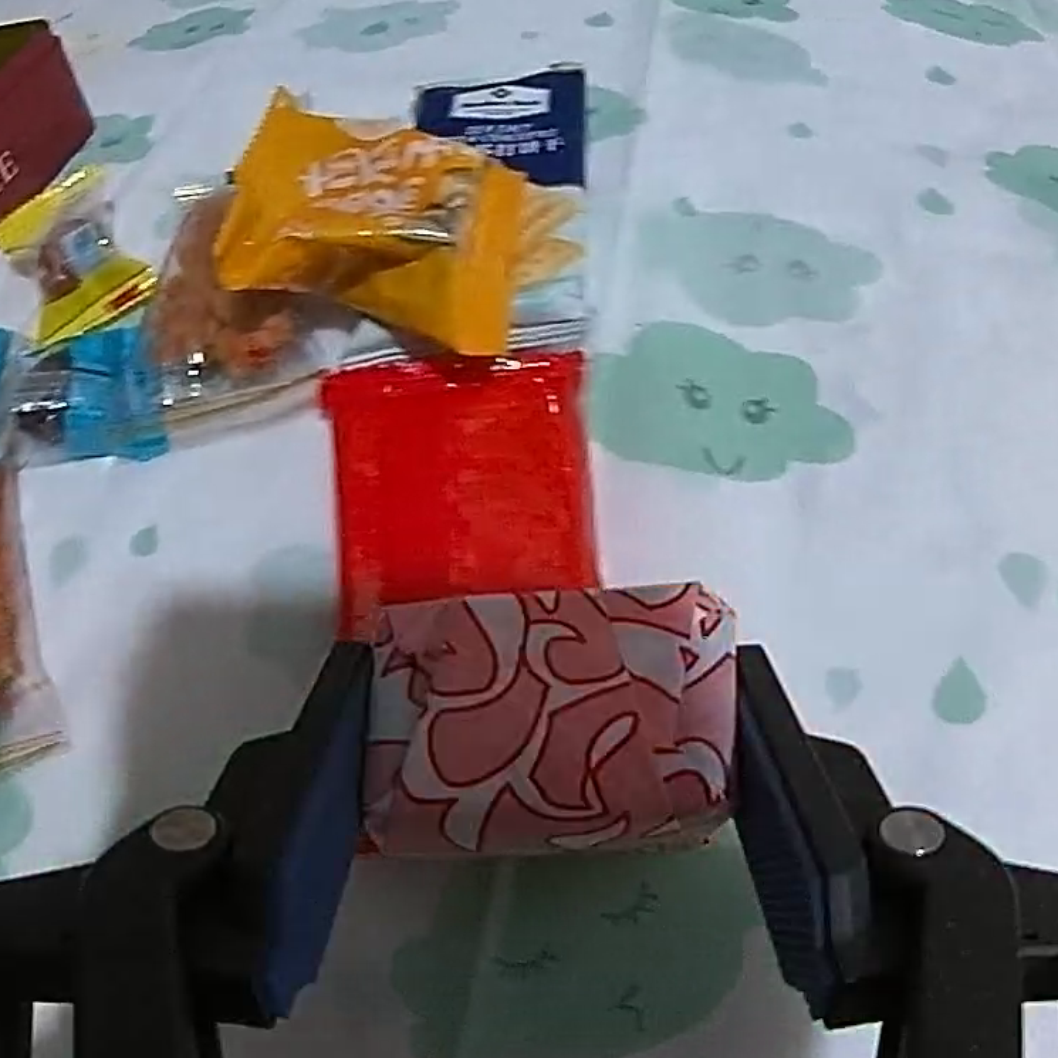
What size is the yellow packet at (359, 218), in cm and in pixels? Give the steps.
Physical span ≈ 6.7 cm
Endpoints: (235, 184), (516, 261)
Span in the image = √((516 − 235)² + (261 − 184)²) = 291 px
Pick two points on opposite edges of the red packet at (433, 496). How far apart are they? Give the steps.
Physical span ≈ 5.2 cm
Endpoints: (337, 505), (589, 484)
Span in the image = √((589 − 337)² + (505 − 484)²) = 253 px
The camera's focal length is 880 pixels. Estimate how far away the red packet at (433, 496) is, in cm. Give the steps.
Depth = focal length × physical span ÷ span in the image = 880 × 5.2 ÷ 253 = 18.1 cm
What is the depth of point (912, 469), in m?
0.186
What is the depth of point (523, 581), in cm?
16.2
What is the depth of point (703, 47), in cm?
29.9
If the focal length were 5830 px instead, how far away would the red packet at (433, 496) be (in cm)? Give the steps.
Depth = focal length × physical span ÷ span in the image = 5830 × 5.2 ÷ 253 = 119.8 cm
